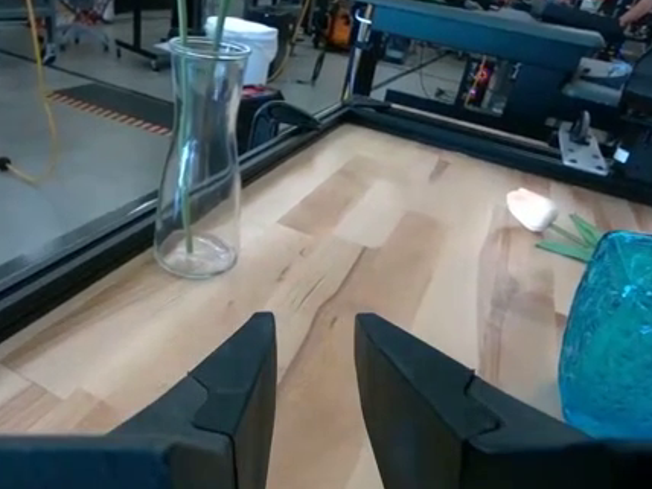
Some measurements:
further back: the surface at (625, 386) or the surface at (476, 23): the surface at (476, 23)
the surface at (328, 439) depth from viewpoint: 23.1 cm
the surface at (614, 104) range from camera: 86.5 cm
